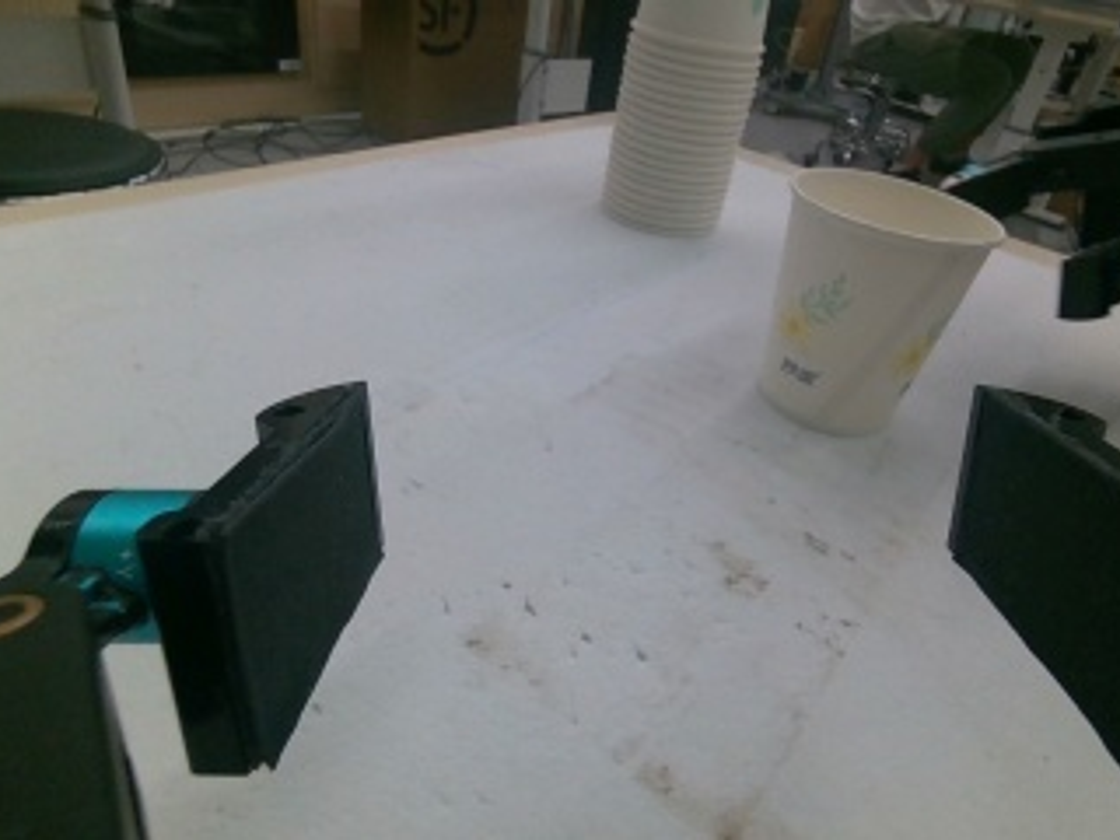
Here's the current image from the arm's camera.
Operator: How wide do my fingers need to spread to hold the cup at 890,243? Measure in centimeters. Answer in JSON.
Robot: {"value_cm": 5.7}
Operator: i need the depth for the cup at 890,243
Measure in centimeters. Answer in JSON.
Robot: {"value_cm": 23.5}
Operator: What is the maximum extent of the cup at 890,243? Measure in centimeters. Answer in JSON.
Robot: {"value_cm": 9.7}
